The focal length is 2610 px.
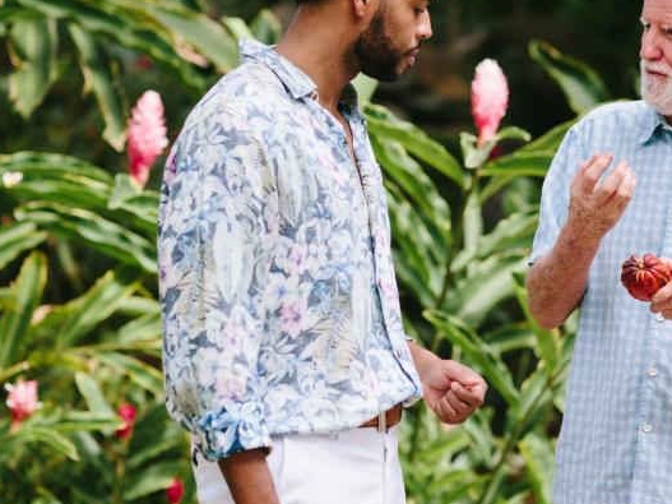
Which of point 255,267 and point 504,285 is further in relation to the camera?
point 504,285

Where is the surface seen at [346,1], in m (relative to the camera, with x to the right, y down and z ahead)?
(0.02, -0.39, 4.03)

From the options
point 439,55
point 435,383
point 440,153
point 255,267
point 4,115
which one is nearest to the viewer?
point 255,267

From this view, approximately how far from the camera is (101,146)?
1094cm

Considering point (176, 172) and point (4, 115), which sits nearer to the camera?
point (176, 172)

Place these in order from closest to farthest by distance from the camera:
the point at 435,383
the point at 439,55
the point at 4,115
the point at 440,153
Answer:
the point at 435,383
the point at 440,153
the point at 4,115
the point at 439,55

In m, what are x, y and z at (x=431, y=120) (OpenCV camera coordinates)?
(0.54, -0.74, 14.76)

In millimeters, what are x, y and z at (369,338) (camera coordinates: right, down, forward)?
(51, 135, 4055)

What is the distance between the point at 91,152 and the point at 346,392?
7.16 metres

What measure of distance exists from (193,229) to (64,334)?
145 inches

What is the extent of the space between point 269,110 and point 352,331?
1.23 ft

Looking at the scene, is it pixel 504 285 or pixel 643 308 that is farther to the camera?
pixel 504 285

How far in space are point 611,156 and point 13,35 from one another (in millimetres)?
4600

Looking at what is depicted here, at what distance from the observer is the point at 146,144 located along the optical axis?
22.6ft

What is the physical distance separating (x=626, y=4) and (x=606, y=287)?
1430cm

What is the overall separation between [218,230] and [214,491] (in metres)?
0.48

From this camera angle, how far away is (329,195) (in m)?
3.91

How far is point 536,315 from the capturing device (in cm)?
494

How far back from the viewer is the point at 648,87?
4726mm

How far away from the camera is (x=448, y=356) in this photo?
8396 mm

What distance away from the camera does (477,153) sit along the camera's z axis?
666cm

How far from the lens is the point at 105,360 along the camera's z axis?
23.1 feet

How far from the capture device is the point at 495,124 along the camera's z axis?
6.61m
